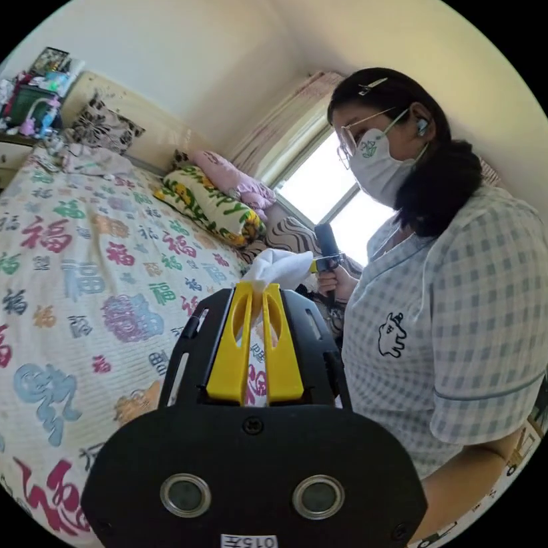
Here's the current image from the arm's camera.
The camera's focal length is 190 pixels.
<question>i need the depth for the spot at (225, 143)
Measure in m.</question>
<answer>2.389 m</answer>
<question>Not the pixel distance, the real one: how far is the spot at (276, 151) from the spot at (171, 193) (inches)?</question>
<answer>59.0 in</answer>
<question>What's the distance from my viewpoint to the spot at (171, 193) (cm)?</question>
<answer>145.0 cm</answer>
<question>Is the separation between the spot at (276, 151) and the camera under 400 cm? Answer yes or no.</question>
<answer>Yes</answer>
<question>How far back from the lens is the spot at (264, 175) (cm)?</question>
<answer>232.0 cm</answer>
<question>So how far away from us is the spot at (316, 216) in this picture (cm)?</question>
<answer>234.8 cm</answer>
